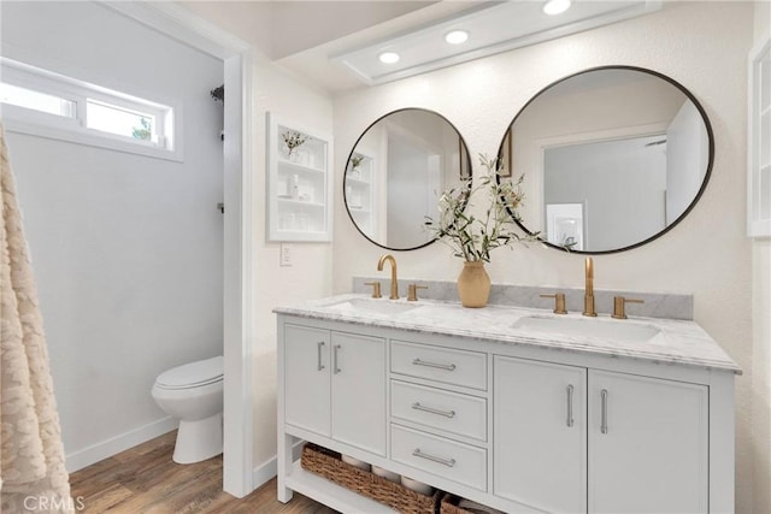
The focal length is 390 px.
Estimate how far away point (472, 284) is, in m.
1.809
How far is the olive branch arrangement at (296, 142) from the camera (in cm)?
218.6
